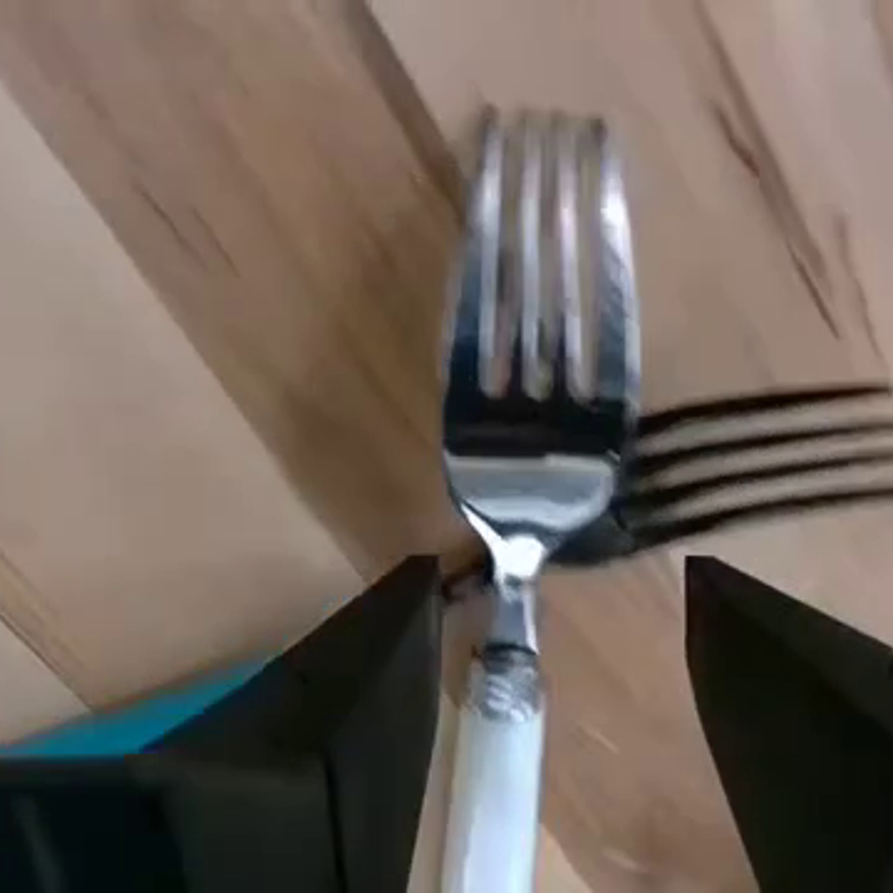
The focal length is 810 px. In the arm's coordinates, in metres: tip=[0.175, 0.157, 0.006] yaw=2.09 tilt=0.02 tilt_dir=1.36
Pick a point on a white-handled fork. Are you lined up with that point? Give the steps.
White-handled fork: at (524, 447)
Going straight down, the gripper lands at: (568, 560)
Offset right in the picture: about -0.007 m
Offset up in the picture: about 0.019 m
Picture right, in the arm's axes = (cos(yaw), sin(yaw)) = (cos(2.09), sin(2.09)) = (-0.496, 0.868)
Picture up, in the arm's axes = (-sin(yaw), cos(yaw)) = (-0.868, -0.496)
Move = offset right * picture right + offset up * picture up = -0.007 * (-0.496, 0.868) + 0.019 * (-0.868, -0.496) = (-0.013, -0.015) m
Goal = tip + move = (0.175, 0.157) + (-0.013, -0.015) = (0.162, 0.142) m
Distance to move = sqrt((-0.013)^2 + (-0.015)^2) = 0.01985 m
Lined up (within 0.02 m)? 0.01985 < 0.02, so yes
